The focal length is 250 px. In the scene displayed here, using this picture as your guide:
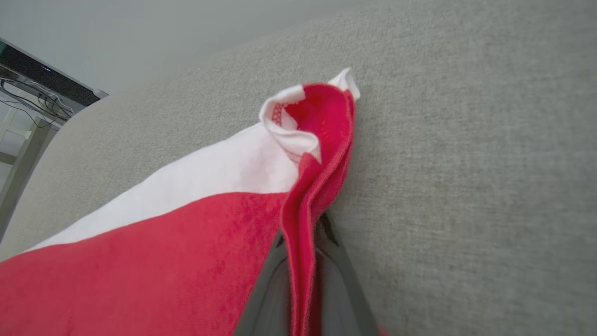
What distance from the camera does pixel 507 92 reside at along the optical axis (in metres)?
0.091

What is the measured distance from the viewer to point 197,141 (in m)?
0.176

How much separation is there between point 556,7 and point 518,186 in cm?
9.0

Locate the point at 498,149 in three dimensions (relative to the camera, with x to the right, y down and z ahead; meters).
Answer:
(0.070, -0.006, 0.084)

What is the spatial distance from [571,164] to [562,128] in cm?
1.4

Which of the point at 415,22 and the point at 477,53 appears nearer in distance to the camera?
the point at 477,53

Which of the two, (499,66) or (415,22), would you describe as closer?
(499,66)

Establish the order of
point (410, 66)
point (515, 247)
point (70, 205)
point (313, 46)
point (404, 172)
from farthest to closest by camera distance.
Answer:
point (70, 205)
point (313, 46)
point (410, 66)
point (404, 172)
point (515, 247)

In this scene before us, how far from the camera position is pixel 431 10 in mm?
132

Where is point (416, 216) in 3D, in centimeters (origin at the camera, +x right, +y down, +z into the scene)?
(4.2, 1.7, 8.6)

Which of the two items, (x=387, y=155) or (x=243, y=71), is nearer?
(x=387, y=155)

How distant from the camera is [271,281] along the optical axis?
0.209 feet

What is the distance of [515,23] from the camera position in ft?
0.341

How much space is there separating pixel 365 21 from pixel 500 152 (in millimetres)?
118

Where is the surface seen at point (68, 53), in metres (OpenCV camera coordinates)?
(-0.598, -0.297, 0.622)

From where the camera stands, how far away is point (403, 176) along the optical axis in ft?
0.313

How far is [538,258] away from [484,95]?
0.062m

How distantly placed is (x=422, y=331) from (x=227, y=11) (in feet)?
1.820

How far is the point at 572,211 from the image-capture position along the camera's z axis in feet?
0.219

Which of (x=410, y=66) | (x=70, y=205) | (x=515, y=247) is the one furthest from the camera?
(x=70, y=205)

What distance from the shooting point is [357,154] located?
4.27 inches

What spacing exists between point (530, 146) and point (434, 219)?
4.0cm

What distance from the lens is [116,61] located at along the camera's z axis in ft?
2.079
